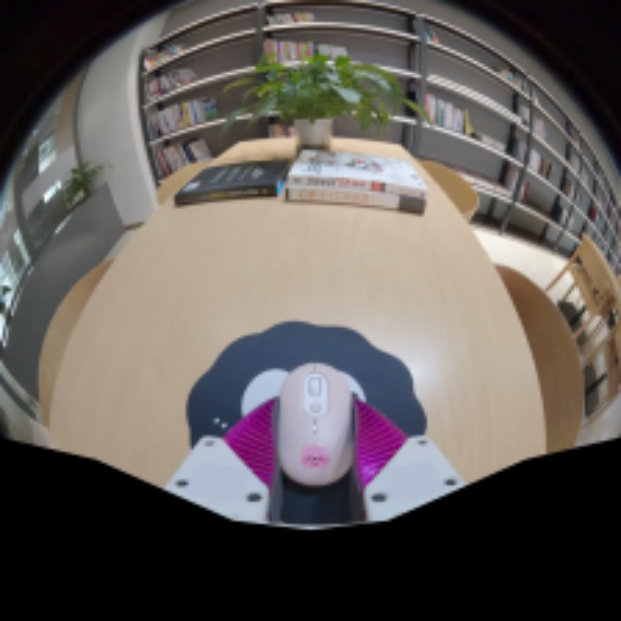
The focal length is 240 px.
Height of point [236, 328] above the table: 0 centimetres
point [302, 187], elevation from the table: 3 centimetres
